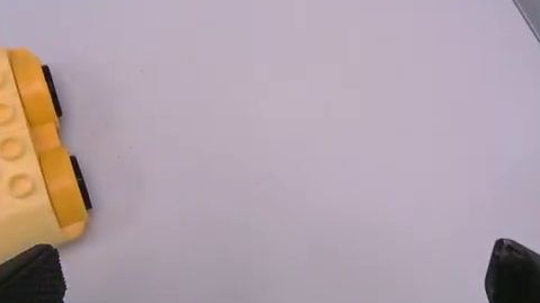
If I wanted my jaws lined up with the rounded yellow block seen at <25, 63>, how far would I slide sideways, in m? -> 0.111 m left.
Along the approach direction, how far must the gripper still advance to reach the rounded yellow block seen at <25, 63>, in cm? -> Approximately 11.5 cm.
